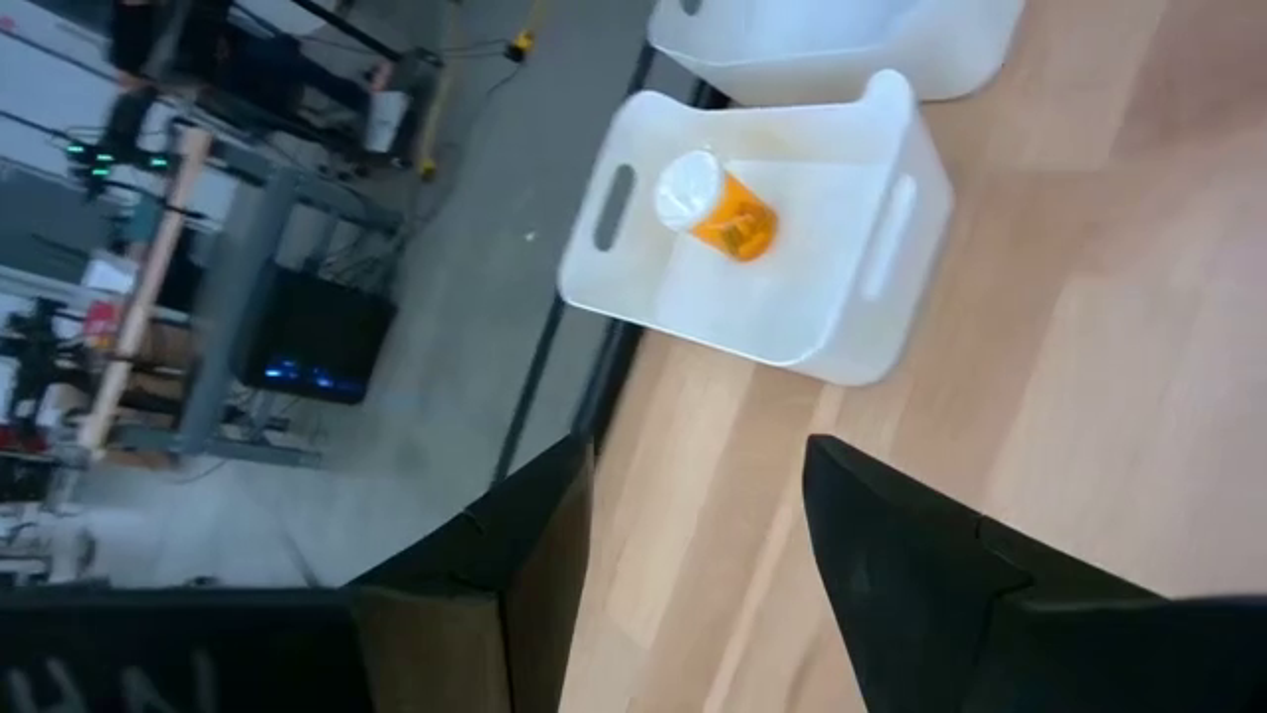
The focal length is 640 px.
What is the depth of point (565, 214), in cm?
215.0
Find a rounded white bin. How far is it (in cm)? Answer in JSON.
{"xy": [806, 309], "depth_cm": 36.7}
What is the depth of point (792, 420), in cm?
35.9
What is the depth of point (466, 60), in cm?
308.3
